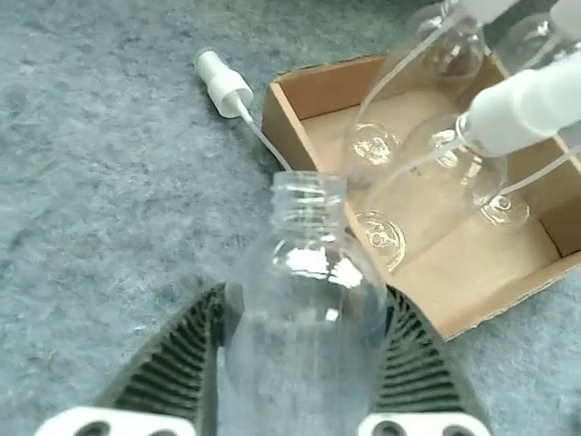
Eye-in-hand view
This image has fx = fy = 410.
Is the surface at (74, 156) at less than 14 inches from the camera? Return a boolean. true
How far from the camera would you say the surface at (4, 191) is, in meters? approx. 0.201 meters
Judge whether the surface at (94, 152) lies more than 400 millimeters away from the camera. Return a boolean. false
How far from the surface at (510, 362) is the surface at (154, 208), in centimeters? approx. 20.8 centimeters
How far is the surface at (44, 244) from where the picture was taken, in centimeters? approx. 19.5 centimeters
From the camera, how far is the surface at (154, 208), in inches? approx. 8.5 inches
